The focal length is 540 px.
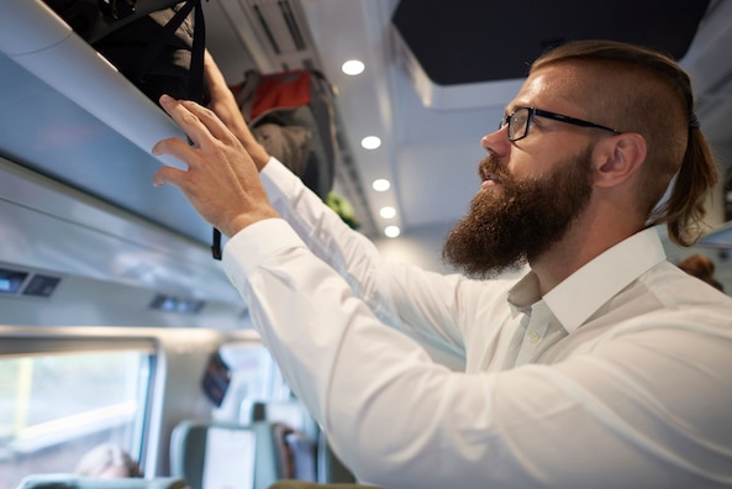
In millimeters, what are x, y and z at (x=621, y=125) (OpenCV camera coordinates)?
(629, -293, 1331)

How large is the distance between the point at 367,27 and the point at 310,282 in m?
1.60

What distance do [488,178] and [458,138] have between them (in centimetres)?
253

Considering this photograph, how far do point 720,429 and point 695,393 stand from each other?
3.0 inches

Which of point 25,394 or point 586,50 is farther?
point 25,394

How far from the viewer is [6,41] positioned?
865 millimetres

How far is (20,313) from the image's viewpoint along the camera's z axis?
8.54 ft

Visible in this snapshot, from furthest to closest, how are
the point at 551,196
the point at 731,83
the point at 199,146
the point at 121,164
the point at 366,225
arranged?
1. the point at 366,225
2. the point at 731,83
3. the point at 121,164
4. the point at 551,196
5. the point at 199,146

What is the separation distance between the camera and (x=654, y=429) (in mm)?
859

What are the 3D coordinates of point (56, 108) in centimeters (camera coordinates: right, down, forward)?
(-74, -33, 131)

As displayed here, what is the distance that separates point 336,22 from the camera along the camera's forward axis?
7.26 feet

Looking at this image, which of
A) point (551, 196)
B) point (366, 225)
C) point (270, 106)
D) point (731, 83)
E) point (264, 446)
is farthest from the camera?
point (366, 225)

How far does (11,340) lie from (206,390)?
238 centimetres

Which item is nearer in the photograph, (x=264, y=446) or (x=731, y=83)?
(x=731, y=83)

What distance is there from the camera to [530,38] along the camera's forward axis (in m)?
2.42

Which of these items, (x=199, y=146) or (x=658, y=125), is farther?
(x=658, y=125)

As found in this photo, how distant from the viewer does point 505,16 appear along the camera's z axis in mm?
2281

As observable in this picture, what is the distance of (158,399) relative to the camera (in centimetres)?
415

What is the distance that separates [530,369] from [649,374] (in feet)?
0.61

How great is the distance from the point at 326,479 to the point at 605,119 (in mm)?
4080

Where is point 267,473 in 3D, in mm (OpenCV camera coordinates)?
(-816, 1892, 4493)

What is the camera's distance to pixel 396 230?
20.0ft

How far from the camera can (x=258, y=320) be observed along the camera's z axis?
3.29ft
